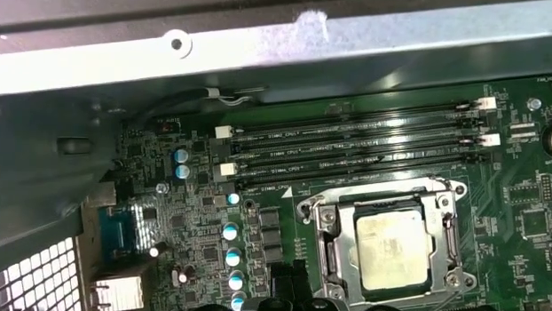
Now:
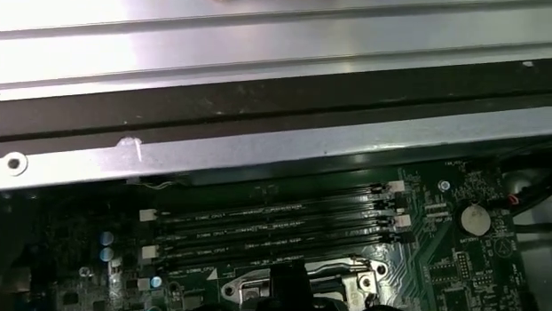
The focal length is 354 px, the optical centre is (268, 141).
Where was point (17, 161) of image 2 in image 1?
[179, 41]
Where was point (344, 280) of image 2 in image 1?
[423, 199]
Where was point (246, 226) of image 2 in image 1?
[321, 144]
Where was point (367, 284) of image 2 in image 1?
[446, 204]
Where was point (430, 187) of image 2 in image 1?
[518, 106]
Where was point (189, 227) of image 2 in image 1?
[262, 146]
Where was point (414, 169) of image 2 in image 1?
[502, 86]
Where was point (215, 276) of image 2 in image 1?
[290, 194]
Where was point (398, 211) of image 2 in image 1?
[482, 130]
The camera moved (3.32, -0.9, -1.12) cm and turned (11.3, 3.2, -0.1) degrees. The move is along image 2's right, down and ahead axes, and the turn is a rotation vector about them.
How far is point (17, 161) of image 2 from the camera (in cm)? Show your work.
Match in image 1: (179, 41)
Lens distortion: small
Corrected for the turn = (179, 41) rotated by (-11.3, -3.2, 0.1) degrees = (161, 112)
Parallax in x = 161 - 17 = 144 px
Pixels from centre = 161 - 268 = -107 px
Depth = (focal length * move right - pixels from centre * move ahead) / parallax = (354 * 3.32 - (-107) * (-1.12)) / 144 = (1175.28 - 119.84) / 144 = 1055.44 / 144 = 7.3 cm
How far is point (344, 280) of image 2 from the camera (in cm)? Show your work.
Match in image 1: (423, 199)
Lens distortion: small
Corrected for the turn = (423, 199) rotated by (-11.3, -3.2, 0.1) degrees = (407, 272)
Parallax in x = 407 - 344 = 63 px
Pixels from centre = 407 - 268 = 139 px
Depth = (focal length * move right - pixels from centre * move ahead) / parallax = (354 * 3.32 - 139 * (-1.12)) / 63 = (1175.28 - (-155.68)) / 63 = 1330.96 / 63 = 21.1 cm
